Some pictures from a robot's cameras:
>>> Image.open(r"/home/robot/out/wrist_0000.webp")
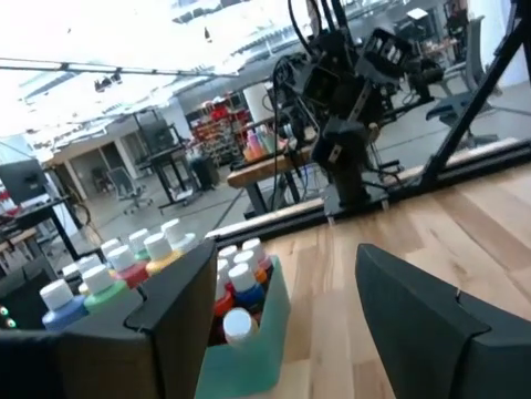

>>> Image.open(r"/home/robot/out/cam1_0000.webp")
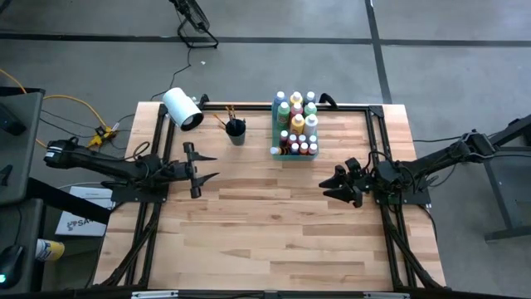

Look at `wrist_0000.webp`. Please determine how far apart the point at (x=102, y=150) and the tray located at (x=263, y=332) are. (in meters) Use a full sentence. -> The direct distance between the point at (x=102, y=150) and the tray located at (x=263, y=332) works out to 5.41 m.
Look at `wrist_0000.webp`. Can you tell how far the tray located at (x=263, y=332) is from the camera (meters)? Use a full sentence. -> The distance from the camera to the tray located at (x=263, y=332) is 0.35 m.
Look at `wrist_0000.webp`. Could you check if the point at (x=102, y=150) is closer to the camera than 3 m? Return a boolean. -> False
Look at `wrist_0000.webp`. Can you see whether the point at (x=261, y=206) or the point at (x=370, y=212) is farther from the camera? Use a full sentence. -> In terms of distance to the camera, between the point at (x=261, y=206) and the point at (x=370, y=212) the larger belongs to the point at (x=261, y=206).
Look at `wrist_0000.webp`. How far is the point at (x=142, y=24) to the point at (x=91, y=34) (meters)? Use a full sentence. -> Between the point at (x=142, y=24) and the point at (x=91, y=34), the distance is 0.70 m.
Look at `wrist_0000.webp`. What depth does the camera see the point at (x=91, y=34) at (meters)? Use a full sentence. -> Relative to the camera, the point at (x=91, y=34) sits at a depth of 4.62 m.
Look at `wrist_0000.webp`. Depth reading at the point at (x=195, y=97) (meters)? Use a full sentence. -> As far as I can tell, the point at (x=195, y=97) is 5.33 m from the camera.
